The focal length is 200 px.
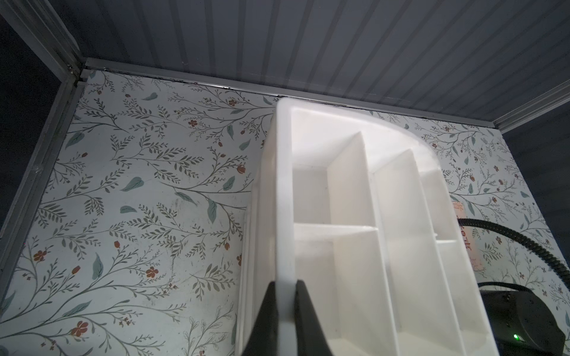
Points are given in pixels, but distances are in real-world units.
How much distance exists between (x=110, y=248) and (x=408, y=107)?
766 millimetres

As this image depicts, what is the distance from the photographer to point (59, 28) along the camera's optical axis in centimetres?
34.6

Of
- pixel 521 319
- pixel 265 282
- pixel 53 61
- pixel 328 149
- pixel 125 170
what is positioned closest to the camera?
pixel 265 282

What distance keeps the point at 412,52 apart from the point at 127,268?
2.156 feet

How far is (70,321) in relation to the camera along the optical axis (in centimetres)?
25.2

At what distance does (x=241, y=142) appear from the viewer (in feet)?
1.321

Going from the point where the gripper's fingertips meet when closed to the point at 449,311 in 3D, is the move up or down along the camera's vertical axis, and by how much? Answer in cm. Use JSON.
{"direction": "down", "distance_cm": 4.1}

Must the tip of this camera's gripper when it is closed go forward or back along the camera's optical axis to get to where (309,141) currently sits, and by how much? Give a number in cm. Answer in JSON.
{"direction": "forward", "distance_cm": 7.6}

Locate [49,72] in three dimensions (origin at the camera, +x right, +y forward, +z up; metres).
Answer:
(-0.437, 0.369, 0.184)

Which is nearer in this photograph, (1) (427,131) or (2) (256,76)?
(2) (256,76)

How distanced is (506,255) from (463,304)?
1.671 feet

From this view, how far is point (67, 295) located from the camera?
260mm

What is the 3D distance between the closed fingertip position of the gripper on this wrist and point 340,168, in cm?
12.2

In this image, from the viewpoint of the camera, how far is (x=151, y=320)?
0.895ft

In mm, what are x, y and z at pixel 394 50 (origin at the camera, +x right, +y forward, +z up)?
(240, 435, 261)

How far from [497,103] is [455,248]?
2.431ft

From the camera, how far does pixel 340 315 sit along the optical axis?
17.1 cm

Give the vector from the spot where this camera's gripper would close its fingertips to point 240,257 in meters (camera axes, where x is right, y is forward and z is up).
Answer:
(-0.073, 0.233, -0.071)

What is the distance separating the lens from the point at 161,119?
0.377m

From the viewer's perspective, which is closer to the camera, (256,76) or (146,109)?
(146,109)

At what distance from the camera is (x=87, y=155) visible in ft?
1.061

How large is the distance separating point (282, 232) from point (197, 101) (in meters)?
0.398

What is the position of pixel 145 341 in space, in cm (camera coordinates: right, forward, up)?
(-18.6, 26.4, -20.4)

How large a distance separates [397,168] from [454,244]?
74 millimetres

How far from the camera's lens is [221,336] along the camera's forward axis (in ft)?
0.939

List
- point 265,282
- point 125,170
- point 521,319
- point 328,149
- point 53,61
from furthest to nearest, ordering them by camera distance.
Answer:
point 53,61
point 125,170
point 521,319
point 328,149
point 265,282
